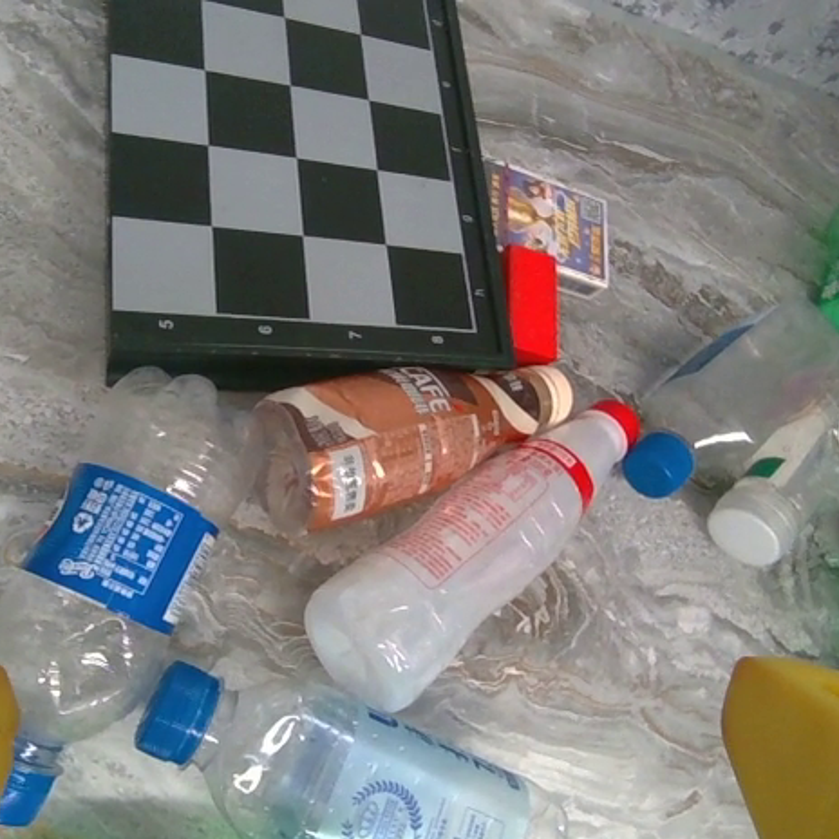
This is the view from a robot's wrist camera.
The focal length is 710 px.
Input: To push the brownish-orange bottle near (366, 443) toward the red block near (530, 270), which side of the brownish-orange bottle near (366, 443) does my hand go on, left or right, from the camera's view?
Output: left
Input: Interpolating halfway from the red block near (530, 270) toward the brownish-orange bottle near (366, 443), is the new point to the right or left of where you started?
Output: left
